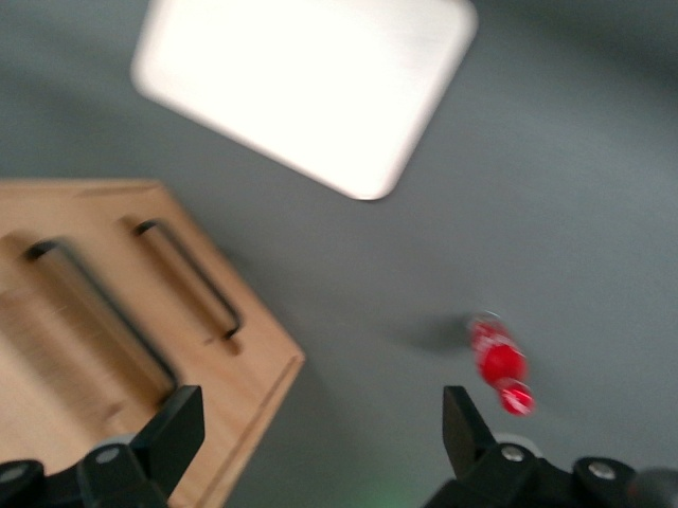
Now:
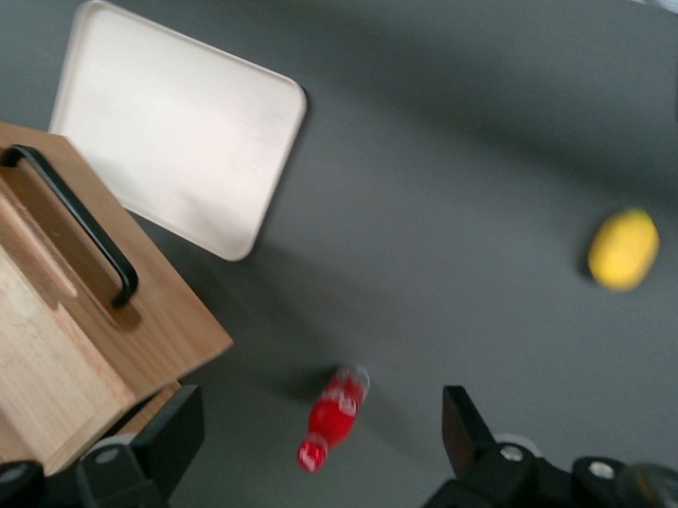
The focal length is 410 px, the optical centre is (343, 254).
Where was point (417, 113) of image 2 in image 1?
[596, 47]
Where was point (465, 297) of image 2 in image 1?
[619, 246]
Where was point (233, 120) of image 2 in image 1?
[380, 40]
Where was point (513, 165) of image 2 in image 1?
out of view
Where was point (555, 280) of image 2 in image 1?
out of view
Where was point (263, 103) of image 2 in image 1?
[418, 23]
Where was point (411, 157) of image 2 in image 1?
[582, 95]
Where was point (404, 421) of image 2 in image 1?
[536, 370]
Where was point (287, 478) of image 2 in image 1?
[402, 429]
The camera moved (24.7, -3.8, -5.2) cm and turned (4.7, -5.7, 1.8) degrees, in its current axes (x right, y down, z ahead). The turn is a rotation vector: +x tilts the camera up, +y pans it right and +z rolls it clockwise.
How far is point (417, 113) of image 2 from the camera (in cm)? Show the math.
Match in image 1: (596, 47)
Lens distortion: small
Corrected for the turn = (596, 47) rotated by (-4.7, 5.7, -1.8) degrees = (638, 67)
Parallax in x = 638 − 417 = 221 px
Pixels from centre = 638 − 343 = 295 px
Depth = (focal length × move right − pixels from centre × move ahead) / parallax = (410 × 24.7 − 295 × (-5.2)) / 221 = (10127 − (-1534)) / 221 = 11661 / 221 = 52.8 cm
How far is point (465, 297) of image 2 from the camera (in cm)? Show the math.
Match in image 1: (619, 246)
Lens distortion: small
Corrected for the turn = (619, 246) rotated by (-4.7, 5.7, -1.8) degrees = (683, 270)
Parallax in x = 683 − 465 = 218 px
Pixels from centre = 683 − 343 = 340 px
Depth = (focal length × move right − pixels from centre × move ahead) / parallax = (410 × 24.7 − 340 × (-5.2)) / 218 = (10127 − (-1768)) / 218 = 11895 / 218 = 54.6 cm
